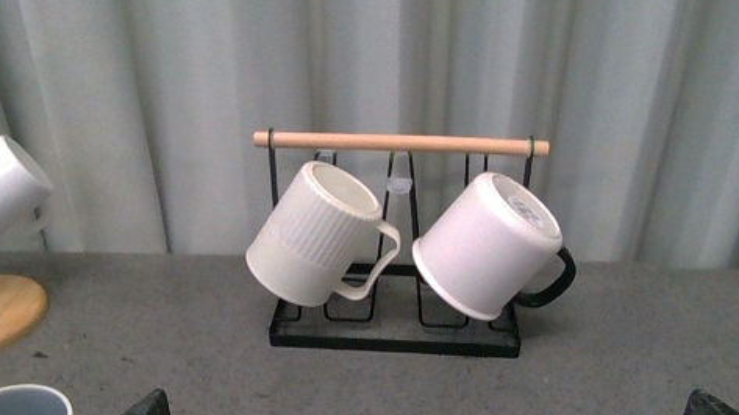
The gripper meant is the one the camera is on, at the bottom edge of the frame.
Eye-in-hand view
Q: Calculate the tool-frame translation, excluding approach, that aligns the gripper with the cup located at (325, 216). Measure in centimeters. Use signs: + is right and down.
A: (-4, 14)
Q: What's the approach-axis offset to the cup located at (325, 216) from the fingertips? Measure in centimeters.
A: 36
